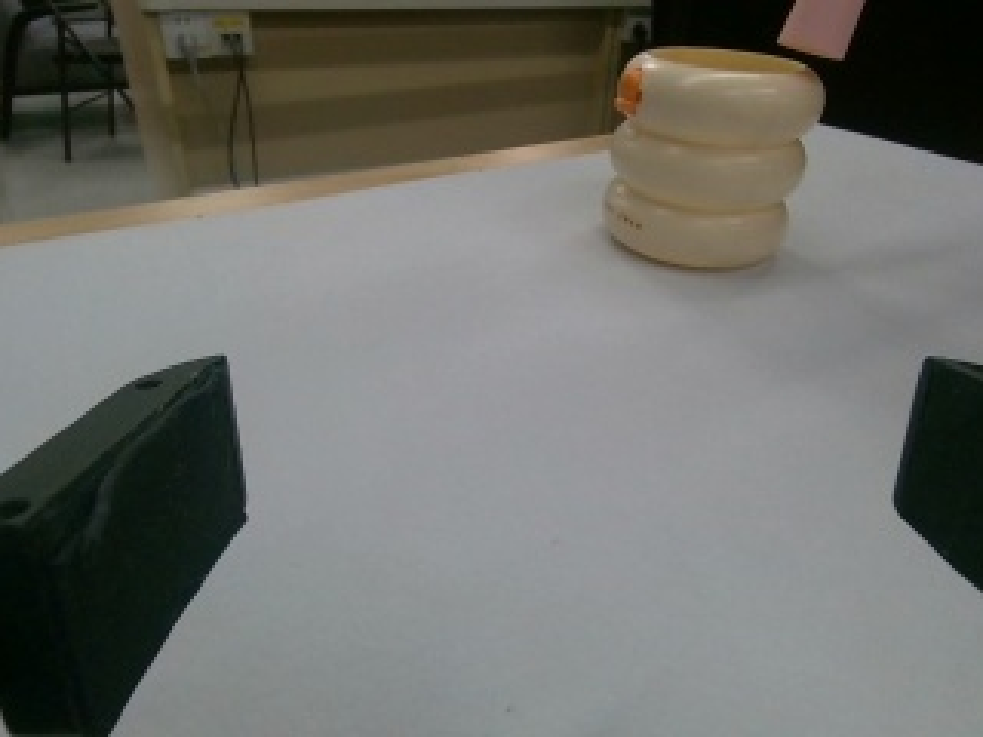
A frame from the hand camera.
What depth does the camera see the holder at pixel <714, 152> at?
roughly 32.4 centimeters
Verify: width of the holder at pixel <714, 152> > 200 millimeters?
no
